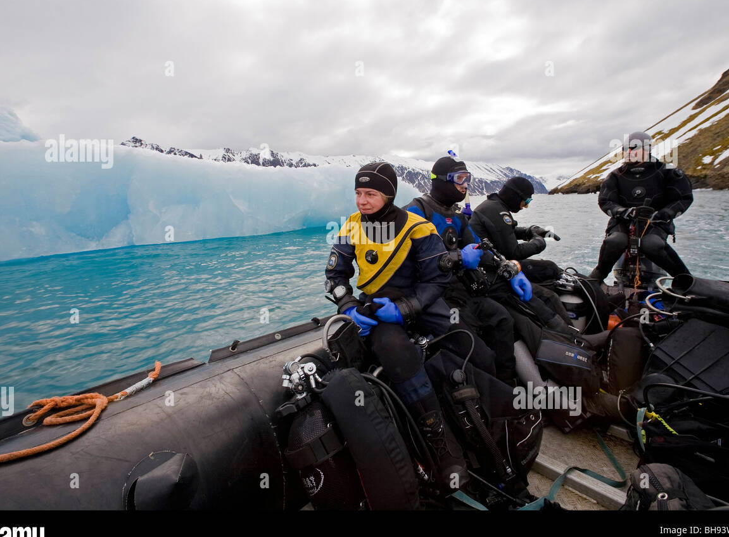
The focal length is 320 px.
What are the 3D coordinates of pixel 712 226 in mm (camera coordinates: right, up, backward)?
(10754, 1326, -10068)

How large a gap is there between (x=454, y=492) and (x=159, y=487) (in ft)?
5.52

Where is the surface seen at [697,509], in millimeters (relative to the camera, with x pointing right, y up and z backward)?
(1330, -961, -1319)

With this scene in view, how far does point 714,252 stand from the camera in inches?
273

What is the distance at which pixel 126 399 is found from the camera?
1801mm

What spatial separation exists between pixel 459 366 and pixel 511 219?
210 centimetres

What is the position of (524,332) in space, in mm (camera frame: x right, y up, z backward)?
(1413, -561, -2864)

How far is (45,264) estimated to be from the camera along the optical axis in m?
11.7

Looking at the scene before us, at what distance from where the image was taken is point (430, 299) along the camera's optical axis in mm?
2411

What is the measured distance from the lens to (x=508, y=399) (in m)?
2.20

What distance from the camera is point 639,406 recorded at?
2.27 metres

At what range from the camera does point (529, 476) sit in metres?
2.38

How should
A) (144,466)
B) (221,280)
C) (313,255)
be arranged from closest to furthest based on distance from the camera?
(144,466) < (221,280) < (313,255)

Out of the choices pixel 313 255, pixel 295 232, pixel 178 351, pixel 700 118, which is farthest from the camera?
pixel 700 118

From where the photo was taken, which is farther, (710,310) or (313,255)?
(313,255)

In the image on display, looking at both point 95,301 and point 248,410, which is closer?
point 248,410

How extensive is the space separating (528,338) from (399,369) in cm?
143

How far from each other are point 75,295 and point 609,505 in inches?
391

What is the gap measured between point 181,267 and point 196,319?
5.30 metres

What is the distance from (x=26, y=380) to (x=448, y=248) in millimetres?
5107

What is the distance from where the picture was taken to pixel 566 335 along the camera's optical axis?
2.90m

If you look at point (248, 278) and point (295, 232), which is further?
point (295, 232)

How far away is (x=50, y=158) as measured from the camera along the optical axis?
12.2 metres
